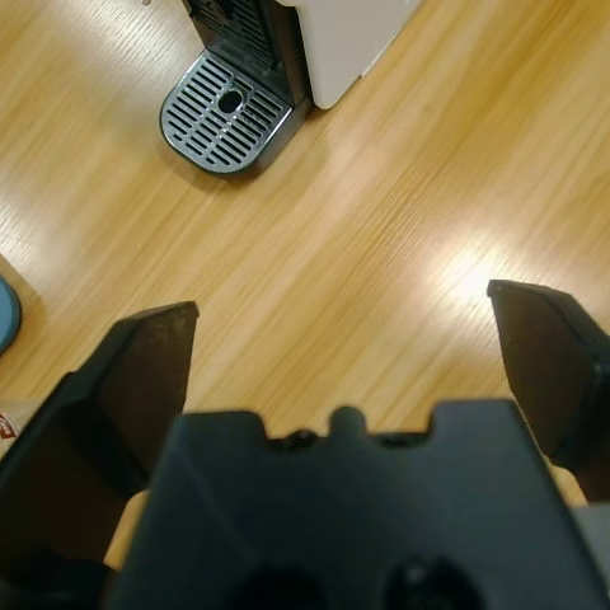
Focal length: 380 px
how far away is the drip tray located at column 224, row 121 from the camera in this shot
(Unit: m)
Looks like 0.275 metres.
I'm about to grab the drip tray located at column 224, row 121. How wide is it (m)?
Roughly 0.090 metres.
